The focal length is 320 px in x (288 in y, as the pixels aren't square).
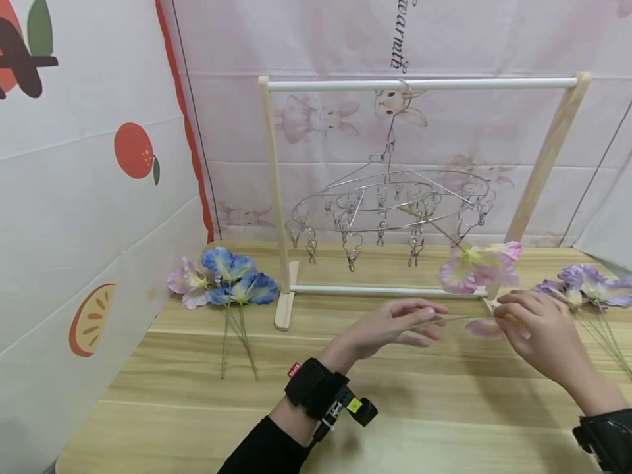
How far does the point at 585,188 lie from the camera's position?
741 mm

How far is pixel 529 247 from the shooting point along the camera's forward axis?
0.862m

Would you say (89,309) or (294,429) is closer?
(294,429)

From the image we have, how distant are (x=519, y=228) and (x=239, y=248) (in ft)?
2.218

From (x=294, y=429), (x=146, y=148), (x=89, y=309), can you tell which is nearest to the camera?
(x=294, y=429)

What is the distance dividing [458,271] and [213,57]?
25.90 inches

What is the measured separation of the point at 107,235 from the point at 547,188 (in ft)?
3.077

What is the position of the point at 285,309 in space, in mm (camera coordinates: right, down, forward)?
(-62, 162, 636)

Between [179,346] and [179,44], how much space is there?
64.3cm

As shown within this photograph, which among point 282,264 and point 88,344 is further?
point 282,264

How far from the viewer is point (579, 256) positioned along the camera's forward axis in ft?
2.615

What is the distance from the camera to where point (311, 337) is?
583 millimetres

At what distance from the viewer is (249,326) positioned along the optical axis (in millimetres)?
603

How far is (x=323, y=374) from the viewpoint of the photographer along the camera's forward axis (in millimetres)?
361

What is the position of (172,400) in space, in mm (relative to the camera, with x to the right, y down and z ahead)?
(-216, 273, 478)

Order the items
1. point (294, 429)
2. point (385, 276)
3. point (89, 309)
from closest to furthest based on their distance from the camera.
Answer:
point (294, 429) < point (89, 309) < point (385, 276)

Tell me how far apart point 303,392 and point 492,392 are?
1.022 feet

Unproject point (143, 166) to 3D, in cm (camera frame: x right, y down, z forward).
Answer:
(-30.5, -13.8, 56.2)

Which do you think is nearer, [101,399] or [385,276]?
[101,399]

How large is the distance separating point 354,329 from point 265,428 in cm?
15.7

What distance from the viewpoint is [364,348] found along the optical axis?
0.386m

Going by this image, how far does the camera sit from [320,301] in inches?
26.02

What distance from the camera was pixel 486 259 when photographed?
18.96 inches
